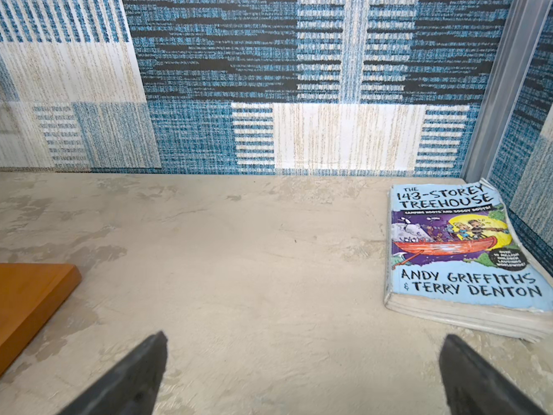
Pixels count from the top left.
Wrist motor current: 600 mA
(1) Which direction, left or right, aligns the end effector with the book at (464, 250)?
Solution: Right, no doubt.
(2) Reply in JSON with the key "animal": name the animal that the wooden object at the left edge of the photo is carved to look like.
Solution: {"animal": null, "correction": "The wooden object isn't carved like an animal; the part in view is a plain, flat piece."}
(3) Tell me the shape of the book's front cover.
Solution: Roughly rectangular
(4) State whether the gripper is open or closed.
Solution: The gripper is open.
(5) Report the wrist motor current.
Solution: 600 mA
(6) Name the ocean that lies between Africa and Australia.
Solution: The Indian Ocean lies between Africa and Australia.
